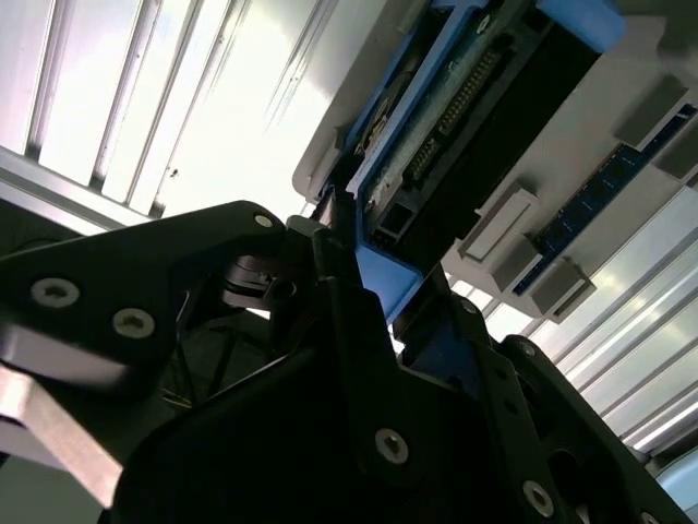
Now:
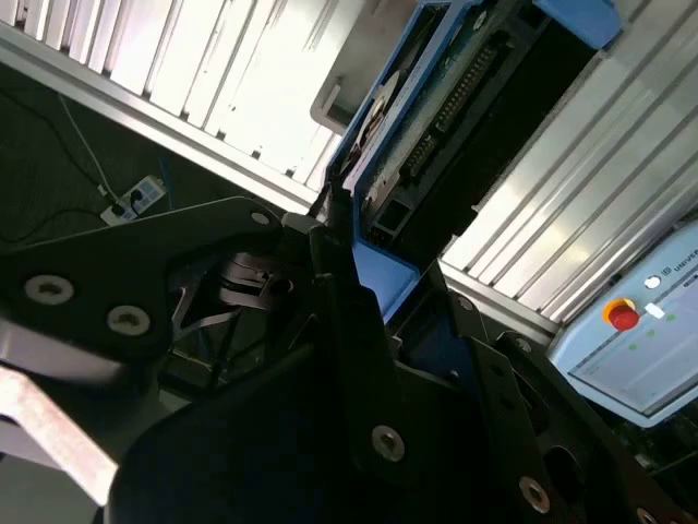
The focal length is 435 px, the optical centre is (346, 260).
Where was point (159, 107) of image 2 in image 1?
[56, 172]
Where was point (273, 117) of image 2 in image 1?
[235, 187]
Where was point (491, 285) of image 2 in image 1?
hidden
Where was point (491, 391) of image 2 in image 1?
on the gripper
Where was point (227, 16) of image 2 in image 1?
[150, 30]
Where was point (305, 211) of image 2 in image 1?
hidden
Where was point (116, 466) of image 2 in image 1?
on the gripper
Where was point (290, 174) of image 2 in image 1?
hidden
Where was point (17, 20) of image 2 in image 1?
out of view
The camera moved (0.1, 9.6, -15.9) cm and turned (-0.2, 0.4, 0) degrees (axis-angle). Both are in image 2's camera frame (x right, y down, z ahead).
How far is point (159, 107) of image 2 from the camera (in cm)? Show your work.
In image 1: (56, 172)
Lens distortion: small
Without the rotation = (56, 172) rotated by (0.2, -0.4, 0) degrees = (51, 170)
Shift in x = 51 - 159 = -108 px
Pixels from centre = 51 - 346 = -295 px
Depth = (focal length × move right - pixels from centre × move ahead) / shift = (435 × 0.1 - (-295) × (-15.9)) / (-108) = (43.5 - 4690.5) / (-108) = -4647 / (-108) = 43.0 cm
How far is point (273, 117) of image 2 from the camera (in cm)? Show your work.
In image 1: (235, 187)
Lens distortion: small
Without the rotation = (235, 187) rotated by (0.2, -0.4, 0) degrees = (232, 185)
Shift in y = 185 - 117 = 68 px
Pixels from centre = 185 - 260 = -75 px
Depth = (focal length × move down - pixels from centre × move ahead) / shift = (435 × 9.6 - (-75) × (-15.9)) / 68 = (4176 - 1192.5) / 68 = 2983.5 / 68 = 43.9 cm
